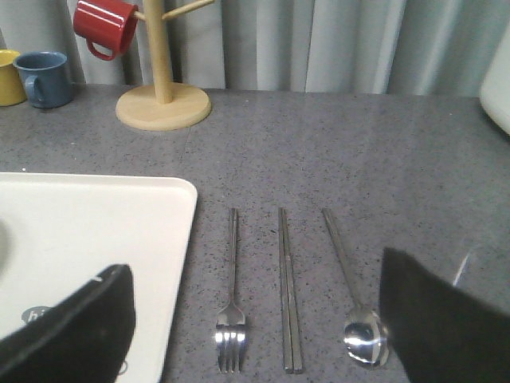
Q1. Would moving the gripper left in the camera's view bring it closer to the shiny metal spoon near <365, 334>?
A1. no

Q2. Between the white plate near <68, 225> and the image centre, which has the smaller pixel x-coordinate, the object or the centre?
A2. the object

